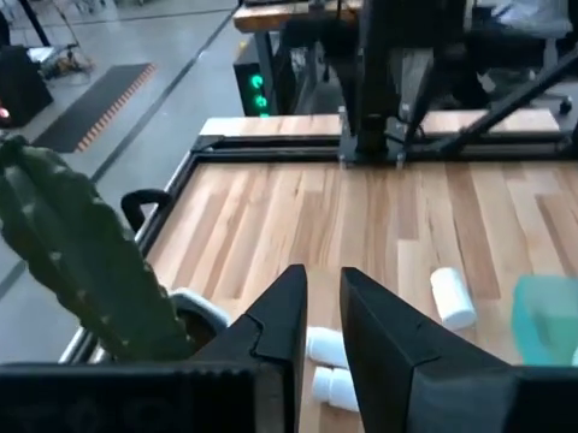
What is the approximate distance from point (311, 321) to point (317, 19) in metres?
0.366

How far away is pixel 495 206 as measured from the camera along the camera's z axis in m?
0.631

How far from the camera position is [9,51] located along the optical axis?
3.048m

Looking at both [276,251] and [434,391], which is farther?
[276,251]

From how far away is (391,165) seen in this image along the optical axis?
74.5cm

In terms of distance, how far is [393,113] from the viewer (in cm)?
69.5

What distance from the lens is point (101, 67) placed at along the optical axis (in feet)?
12.776

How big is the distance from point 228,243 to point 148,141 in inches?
91.54

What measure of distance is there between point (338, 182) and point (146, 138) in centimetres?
235.9

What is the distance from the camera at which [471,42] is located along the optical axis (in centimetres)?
28.6

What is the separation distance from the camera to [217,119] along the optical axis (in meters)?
0.947

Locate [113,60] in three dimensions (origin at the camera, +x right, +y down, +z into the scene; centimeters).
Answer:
(-179.5, -159.7, 399.6)

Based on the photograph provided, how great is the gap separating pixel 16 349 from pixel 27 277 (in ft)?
1.398

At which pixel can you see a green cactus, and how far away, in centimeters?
(86, 245), 25.8 centimeters

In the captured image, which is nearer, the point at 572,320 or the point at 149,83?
the point at 572,320

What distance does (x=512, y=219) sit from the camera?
1.990 feet

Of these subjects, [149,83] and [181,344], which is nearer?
[181,344]

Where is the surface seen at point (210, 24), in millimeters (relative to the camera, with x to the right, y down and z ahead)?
(-903, -2198, 4469)
